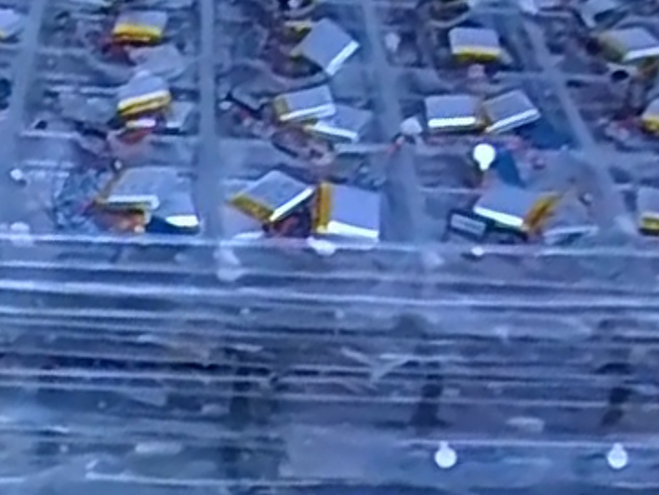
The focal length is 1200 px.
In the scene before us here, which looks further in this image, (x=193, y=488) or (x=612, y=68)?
(x=612, y=68)

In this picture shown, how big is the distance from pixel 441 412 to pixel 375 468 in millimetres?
37

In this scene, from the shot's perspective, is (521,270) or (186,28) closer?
(521,270)

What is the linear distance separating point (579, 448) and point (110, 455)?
177 millimetres

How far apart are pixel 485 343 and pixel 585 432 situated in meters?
0.065

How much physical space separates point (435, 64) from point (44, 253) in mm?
209

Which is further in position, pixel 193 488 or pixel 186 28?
pixel 186 28

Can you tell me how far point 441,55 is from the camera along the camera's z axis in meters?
0.521

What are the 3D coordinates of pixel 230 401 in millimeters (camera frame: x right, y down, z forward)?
(-36, 56, 434)

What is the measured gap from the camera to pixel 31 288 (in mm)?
391

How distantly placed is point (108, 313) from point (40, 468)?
83 millimetres

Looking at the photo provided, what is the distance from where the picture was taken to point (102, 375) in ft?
1.411

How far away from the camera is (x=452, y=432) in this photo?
452 mm

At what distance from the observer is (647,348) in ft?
1.421

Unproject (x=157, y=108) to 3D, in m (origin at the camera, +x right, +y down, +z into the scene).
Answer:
(-0.066, -0.054, 0.458)

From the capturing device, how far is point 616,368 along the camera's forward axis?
436 millimetres

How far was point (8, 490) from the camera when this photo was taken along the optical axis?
1.492 ft

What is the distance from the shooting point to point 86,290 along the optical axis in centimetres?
39.6

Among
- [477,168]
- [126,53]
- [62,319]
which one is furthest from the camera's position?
[126,53]

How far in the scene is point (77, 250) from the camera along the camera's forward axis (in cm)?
38.7

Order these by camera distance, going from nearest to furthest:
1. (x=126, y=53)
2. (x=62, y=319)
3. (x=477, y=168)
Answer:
(x=62, y=319) → (x=477, y=168) → (x=126, y=53)

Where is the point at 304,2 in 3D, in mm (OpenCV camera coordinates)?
(-11, -109, 531)

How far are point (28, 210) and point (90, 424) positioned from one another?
8.9 cm
